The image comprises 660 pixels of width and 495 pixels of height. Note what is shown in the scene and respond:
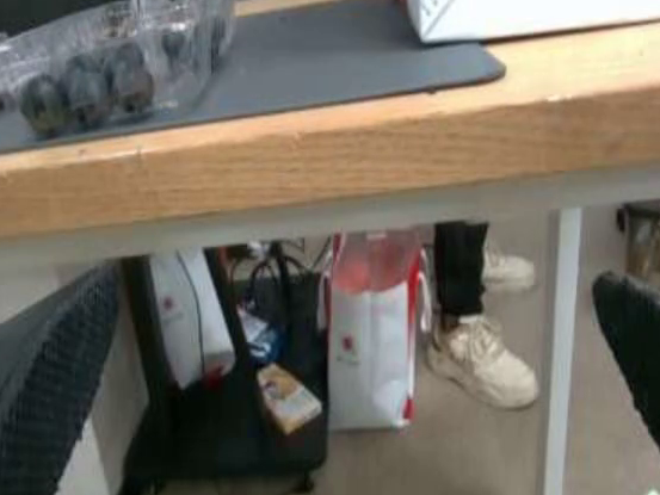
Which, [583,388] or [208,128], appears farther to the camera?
[583,388]

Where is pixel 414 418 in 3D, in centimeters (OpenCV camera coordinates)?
(18.9, 28.9, 130.7)

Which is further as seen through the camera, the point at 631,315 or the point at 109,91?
the point at 109,91

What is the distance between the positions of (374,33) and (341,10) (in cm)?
15.7

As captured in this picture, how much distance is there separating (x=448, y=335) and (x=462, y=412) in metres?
0.148

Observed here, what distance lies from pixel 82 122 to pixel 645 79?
0.221 metres

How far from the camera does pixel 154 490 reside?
121.0 cm

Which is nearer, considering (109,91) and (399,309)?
(109,91)

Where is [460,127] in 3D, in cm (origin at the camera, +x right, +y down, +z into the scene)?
(4.6, -3.2, 20.9)

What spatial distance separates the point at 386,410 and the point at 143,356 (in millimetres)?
527

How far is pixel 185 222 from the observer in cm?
23.1

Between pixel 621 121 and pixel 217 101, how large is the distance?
0.530 feet

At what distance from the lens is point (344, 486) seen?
116.9 centimetres

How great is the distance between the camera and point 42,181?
223 mm

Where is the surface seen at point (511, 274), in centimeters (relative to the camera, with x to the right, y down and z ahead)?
(51.4, 6.0, 166.7)

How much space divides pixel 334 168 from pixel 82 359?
12.9 centimetres

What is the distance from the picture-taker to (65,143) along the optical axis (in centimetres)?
24.1

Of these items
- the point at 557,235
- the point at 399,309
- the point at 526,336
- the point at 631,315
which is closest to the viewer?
the point at 631,315

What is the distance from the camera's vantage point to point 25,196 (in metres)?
0.225

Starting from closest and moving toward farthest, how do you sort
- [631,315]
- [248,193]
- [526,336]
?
[631,315] → [248,193] → [526,336]

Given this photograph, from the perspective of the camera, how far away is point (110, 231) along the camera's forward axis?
23.4 centimetres

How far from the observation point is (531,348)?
1448mm

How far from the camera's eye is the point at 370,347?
121.8 centimetres
